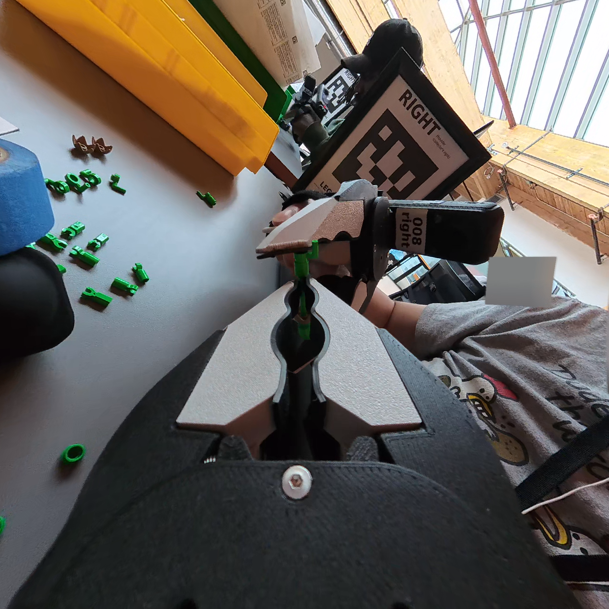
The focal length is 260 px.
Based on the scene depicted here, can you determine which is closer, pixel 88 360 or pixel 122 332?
pixel 88 360

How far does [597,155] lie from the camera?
4.169 meters

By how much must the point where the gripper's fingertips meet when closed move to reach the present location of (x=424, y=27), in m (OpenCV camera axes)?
(2.095, -4.833, 4.317)

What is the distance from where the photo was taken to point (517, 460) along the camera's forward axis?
22.4 centimetres

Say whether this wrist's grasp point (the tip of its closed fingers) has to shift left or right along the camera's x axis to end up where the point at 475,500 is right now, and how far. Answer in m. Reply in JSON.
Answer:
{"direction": "right", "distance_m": 0.035}

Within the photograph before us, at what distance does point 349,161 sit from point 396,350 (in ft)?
1.830

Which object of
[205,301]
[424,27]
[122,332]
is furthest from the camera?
[424,27]

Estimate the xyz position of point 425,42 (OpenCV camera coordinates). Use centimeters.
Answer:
(216.7, -468.2, 456.3)

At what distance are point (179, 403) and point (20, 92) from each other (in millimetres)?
294

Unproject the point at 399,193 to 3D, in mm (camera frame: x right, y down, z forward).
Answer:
(198, -231, 532)

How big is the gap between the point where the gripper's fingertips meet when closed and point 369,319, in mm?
281

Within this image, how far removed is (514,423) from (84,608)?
1.018 feet

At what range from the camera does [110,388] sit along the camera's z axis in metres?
0.133

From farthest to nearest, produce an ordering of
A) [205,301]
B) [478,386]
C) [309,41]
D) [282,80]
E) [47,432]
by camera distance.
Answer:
1. [282,80]
2. [309,41]
3. [478,386]
4. [205,301]
5. [47,432]

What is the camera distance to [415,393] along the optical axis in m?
0.072

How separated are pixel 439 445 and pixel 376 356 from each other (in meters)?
0.030

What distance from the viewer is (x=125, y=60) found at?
29.2 cm

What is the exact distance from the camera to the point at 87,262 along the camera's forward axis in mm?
159

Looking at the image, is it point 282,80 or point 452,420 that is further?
point 282,80

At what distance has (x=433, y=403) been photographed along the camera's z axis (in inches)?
2.71

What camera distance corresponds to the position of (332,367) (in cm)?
8.0

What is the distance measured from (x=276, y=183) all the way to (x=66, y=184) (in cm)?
45.9

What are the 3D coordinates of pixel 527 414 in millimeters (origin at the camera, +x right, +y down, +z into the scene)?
(211, 103, 241)

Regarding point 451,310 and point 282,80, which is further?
point 282,80

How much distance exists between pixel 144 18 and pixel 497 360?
1.747ft

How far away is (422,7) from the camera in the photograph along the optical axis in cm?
433.3

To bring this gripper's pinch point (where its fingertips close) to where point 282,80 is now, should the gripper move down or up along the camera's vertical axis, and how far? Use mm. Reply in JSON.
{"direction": "up", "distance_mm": 509}
